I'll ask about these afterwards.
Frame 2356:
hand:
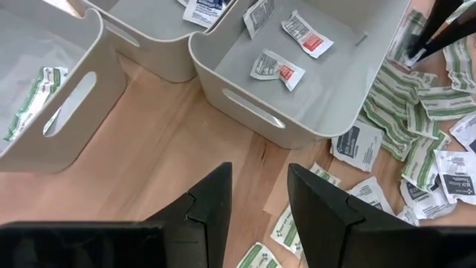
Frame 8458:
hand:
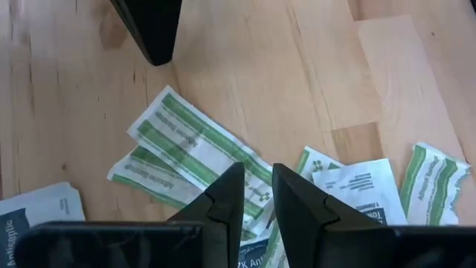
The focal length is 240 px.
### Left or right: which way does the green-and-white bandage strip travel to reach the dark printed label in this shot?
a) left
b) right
a)

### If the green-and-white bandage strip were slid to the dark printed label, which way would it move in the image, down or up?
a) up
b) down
b)

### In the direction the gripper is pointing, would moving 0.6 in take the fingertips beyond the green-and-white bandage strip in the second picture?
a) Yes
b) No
b)

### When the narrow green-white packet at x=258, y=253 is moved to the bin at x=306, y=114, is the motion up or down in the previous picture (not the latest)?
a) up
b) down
a)

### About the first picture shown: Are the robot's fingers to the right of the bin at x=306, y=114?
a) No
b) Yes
a)

